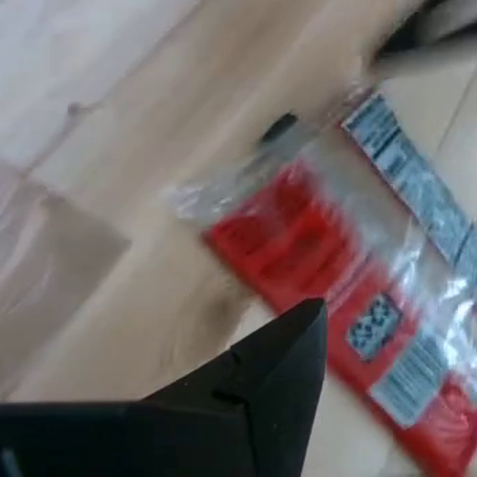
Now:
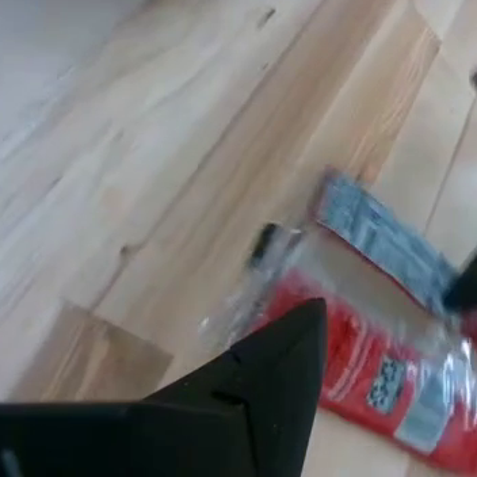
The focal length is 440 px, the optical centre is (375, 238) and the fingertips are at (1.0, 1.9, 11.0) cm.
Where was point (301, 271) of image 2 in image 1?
[307, 165]
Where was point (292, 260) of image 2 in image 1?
[301, 152]
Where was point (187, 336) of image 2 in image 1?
[154, 220]
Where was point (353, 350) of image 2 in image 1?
[345, 271]
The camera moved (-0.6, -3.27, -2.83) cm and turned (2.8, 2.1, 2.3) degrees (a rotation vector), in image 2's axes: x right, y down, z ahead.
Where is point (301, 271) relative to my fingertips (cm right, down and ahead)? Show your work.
Same point in image 1: (307, 165)
Lens distortion: small
Corrected for the turn = (307, 165) rotated by (-2.8, -2.1, -2.3) degrees = (288, 190)
Shift in y = 190 − 271 = -81 px
Pixels from centre = 190 − 238 = -48 px
Depth = (focal length × move down − pixels from centre × move ahead) ÷ shift = (440 × (-3.27) − (-48) × (-2.83)) ÷ (-81) = (-1438.8 − 135.84) ÷ (-81) = -1574.64 ÷ (-81) = 19.4 cm
Right of the camera = (x − centre x) × depth ÷ focal length = (301 − 375) × 19.4 ÷ 440 = -3.3 cm
Down from the camera = (y − centre y) × depth ÷ focal length = (271 − 238) × 19.4 ÷ 440 = 1.5 cm
From the fingertips = (right, down, depth) − fingertips = (-3.3, 1.5, 19.4) − (1.0, 1.9, 11.0) = (-4.3, -0.4, 8.4) cm
Between the fingers? no
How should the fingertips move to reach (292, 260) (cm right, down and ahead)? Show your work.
Same point in image 1: (301, 152)
Lens distortion: small
Corrected for the turn = (301, 152) rotated by (-2.8, -2.1, -2.3) degrees = (282, 177)
Shift in y = 177 − 260 = -83 px
Pixels from centre = 177 − 238 = -61 px
Depth = (focal length × move down − pixels from centre × move ahead) ÷ shift = (440 × (-3.27) − (-61) × (-2.83)) ÷ (-83) = (-1438.8 − 172.63) ÷ (-83) = -1611.43 ÷ (-83) = 19.4 cm
Right of the camera = (x − centre x) × depth ÷ focal length = (292 − 375) × 19.4 ÷ 440 = -3.7 cm
Down from the camera = (y − centre y) × depth ÷ focal length = (260 − 238) × 19.4 ÷ 440 = 1.0 cm
From the fingertips = (right, down, depth) − fingertips = (-3.7, 1.0, 19.4) − (1.0, 1.9, 11.0) = (-4.7, -0.9, 8.4) cm
Between the fingers? no
